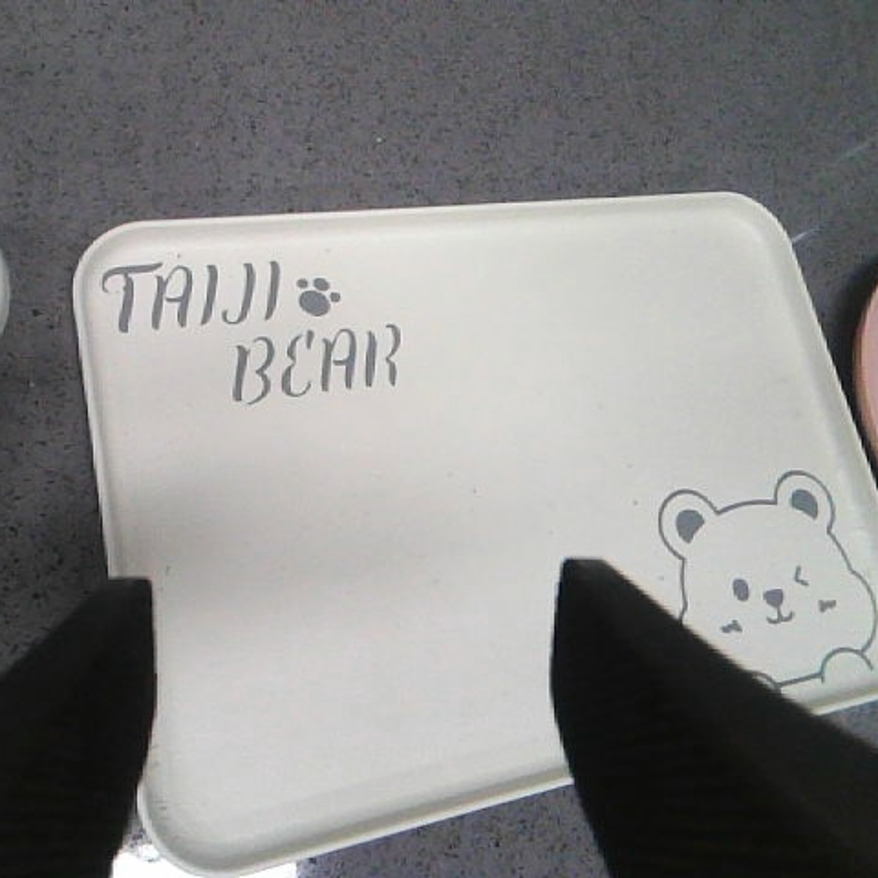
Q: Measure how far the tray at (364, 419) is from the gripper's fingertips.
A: 11.1 in
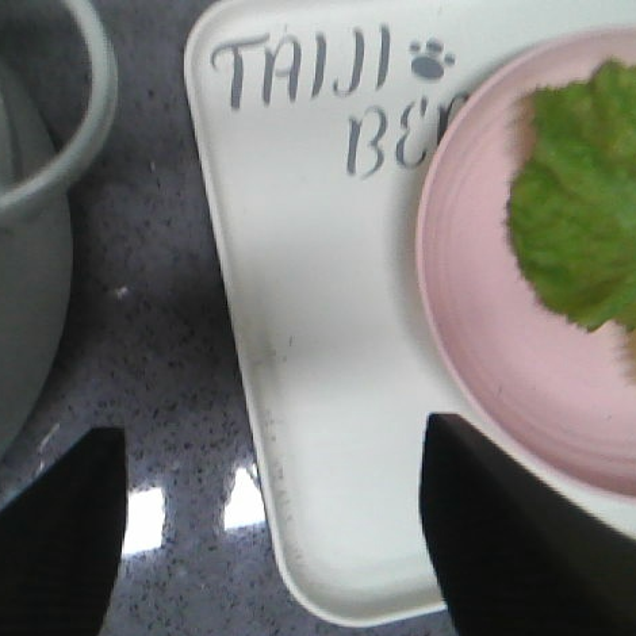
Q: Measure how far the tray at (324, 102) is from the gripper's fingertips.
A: 8.0 in
